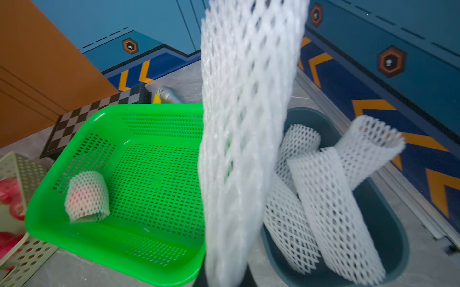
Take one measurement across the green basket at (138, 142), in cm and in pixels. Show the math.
Real size ~ 32.4 cm
Edge pixels: (113, 105), (116, 269)
Size in pixels = sqrt((116 - 113)**2 + (269 - 105)**2) = 164 px
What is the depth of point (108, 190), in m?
0.392
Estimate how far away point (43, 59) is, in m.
0.473
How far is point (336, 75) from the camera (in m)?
0.375
